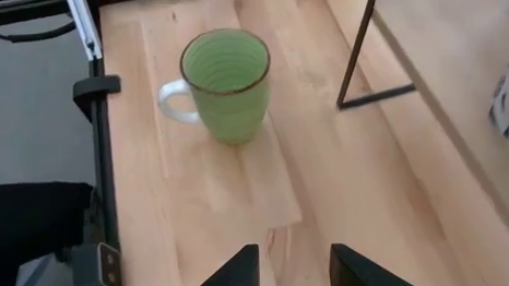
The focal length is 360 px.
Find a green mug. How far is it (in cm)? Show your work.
Location: (225, 58)
Opposite edges: (203, 122), (246, 32)
Span in pixels = √((246 - 203)² + (122 - 32)²) = 100 px
Real span ≈ 10.2 cm
Distance from the camera = focal length · real span / span in pixels = 360 · 10.2 / 100 = 36.7 cm
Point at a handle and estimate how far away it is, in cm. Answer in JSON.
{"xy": [176, 86], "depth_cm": 35.5}
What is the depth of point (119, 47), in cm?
51.2
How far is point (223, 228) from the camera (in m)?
0.386
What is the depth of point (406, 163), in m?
0.413
